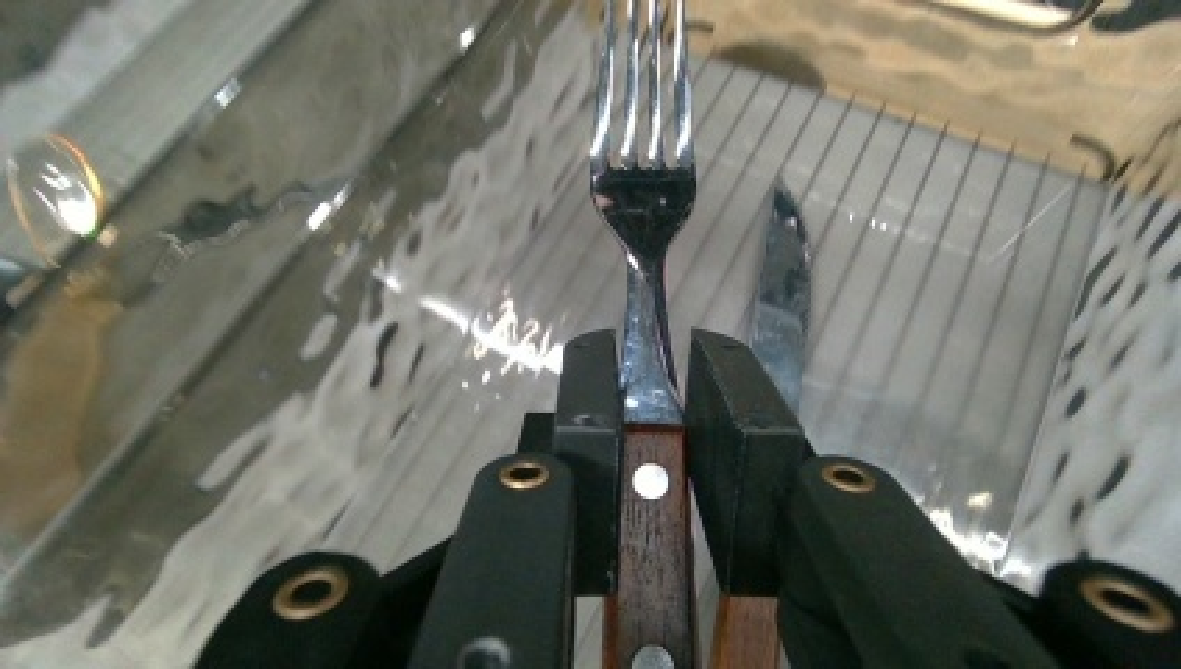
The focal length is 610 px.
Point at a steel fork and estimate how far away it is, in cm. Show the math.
Pixel: (642, 188)
Edges: (600, 211), (689, 211)
Size in the image = 689 − 600 = 89 px
Real size ≈ 1.7 cm
Depth = focal length × real size / size in the image = 610 × 1.7 / 89 = 11.7 cm
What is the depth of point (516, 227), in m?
0.181
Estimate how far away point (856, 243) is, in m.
0.179
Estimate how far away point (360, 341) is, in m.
0.133
